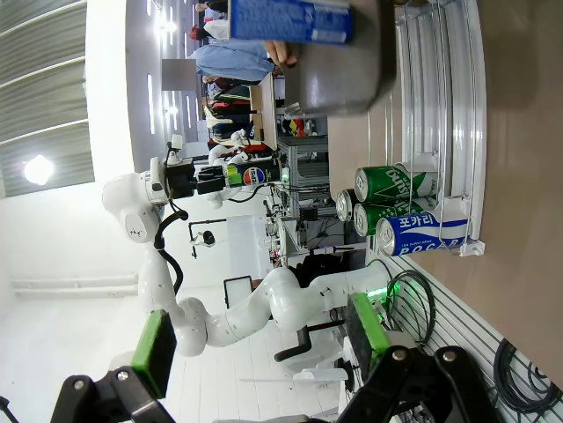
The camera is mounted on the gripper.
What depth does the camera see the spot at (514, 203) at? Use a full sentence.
The estimated depth of the spot at (514, 203) from the camera is 0.32 m.

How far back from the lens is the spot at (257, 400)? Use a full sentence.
The spot at (257, 400) has a depth from the camera of 2.50 m.

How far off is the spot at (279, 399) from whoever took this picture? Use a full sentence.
The spot at (279, 399) lies at roughly 2.52 m from the camera.

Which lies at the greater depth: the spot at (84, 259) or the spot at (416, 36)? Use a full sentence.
When the spot at (84, 259) and the spot at (416, 36) are compared by camera distance, the farther is the spot at (84, 259).

